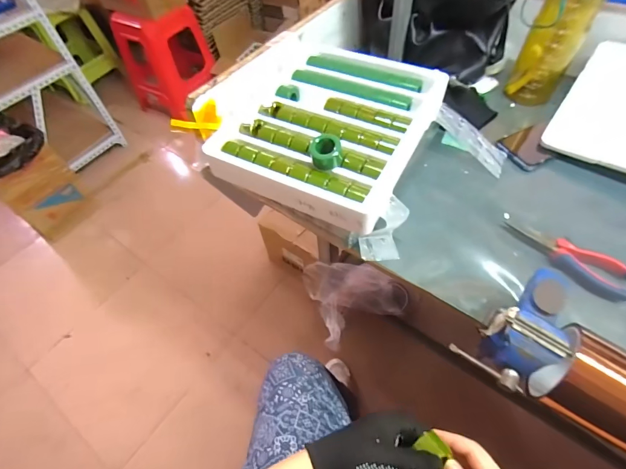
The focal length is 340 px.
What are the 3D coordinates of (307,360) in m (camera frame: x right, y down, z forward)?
(-0.009, 0.232, 0.626)

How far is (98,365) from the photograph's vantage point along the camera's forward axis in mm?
1136

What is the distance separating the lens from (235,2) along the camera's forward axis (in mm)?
1775

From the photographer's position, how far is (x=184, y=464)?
98.6 cm

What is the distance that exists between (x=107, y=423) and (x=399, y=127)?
120.3 centimetres

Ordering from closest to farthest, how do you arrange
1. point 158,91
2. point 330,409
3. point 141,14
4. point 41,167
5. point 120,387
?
point 330,409 → point 120,387 → point 41,167 → point 141,14 → point 158,91

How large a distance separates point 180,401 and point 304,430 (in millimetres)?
713

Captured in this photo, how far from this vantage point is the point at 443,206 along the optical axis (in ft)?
1.737

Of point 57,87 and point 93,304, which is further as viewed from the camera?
point 57,87

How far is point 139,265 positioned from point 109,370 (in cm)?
38.6

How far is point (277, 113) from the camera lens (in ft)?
1.695

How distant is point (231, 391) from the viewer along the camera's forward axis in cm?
109.2

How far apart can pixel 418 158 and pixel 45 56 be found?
1.744 m

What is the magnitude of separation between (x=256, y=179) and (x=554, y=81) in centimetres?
59.7

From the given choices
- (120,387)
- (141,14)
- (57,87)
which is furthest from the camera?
(57,87)

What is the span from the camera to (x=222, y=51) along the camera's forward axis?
1797 millimetres

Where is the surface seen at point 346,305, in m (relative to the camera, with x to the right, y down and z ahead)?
(0.089, 0.188, 0.903)

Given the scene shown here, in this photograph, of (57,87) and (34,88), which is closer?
(34,88)

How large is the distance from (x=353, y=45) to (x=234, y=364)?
3.241 ft

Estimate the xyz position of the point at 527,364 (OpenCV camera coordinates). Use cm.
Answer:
(20.5, 12.4, 32.6)

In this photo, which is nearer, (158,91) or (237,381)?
(237,381)

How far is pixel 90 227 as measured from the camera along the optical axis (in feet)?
4.821

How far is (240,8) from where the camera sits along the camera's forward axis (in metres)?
1.819
